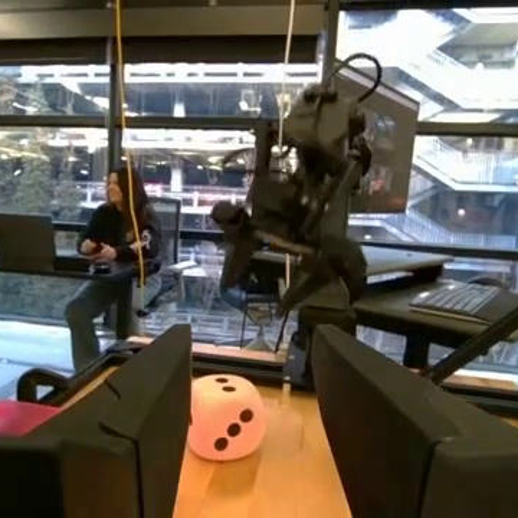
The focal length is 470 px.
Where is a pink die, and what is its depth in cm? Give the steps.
Position in the image: (228, 410)
Endpoints: (227, 376), (227, 459)
Size in pixels = 459 - 376 = 83 px
Real size ≈ 9.3 cm
Depth = focal length · real size / size in pixels = 470 · 9.3 / 83 = 52.7 cm
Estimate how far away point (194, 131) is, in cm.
276.2
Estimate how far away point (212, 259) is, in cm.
285.3
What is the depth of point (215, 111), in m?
2.722
